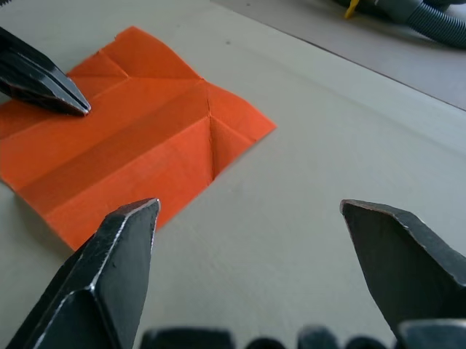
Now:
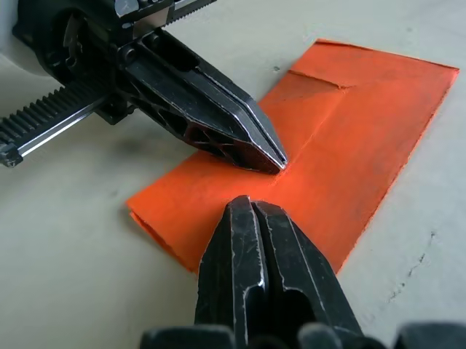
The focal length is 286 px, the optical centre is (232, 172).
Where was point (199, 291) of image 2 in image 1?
on the gripper
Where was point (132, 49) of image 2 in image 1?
out of view
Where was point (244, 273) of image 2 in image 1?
on the gripper
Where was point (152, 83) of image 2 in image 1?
out of view
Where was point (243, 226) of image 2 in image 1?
on the gripper
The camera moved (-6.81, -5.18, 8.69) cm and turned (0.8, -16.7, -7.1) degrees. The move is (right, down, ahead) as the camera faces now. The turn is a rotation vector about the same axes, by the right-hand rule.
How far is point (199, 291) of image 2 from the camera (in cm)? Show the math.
Match in image 1: it moves with the camera, so can't triangulate
Depth ≈ 6.3 cm
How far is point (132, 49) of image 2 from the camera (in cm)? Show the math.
Match in image 1: out of view, so can't triangulate
Depth ≈ 10.6 cm
